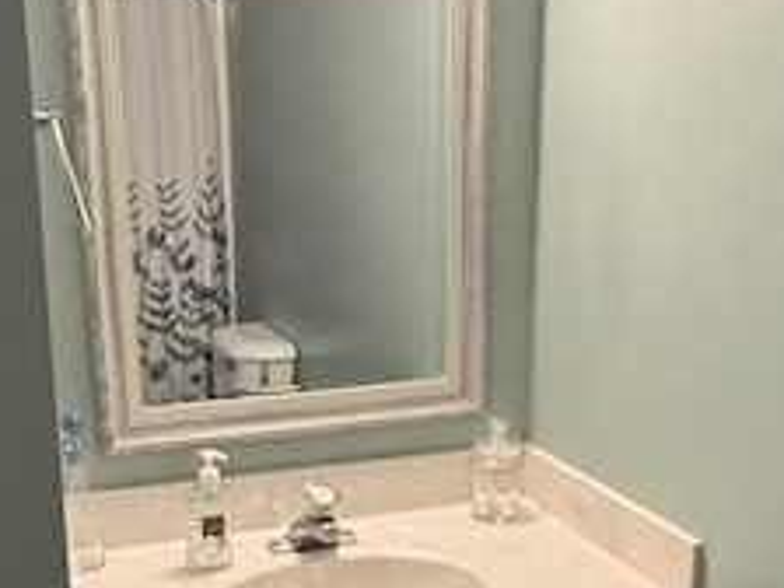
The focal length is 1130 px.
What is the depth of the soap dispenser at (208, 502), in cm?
189.4
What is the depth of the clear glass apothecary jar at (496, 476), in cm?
210.7
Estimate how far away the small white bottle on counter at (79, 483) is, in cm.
189.9
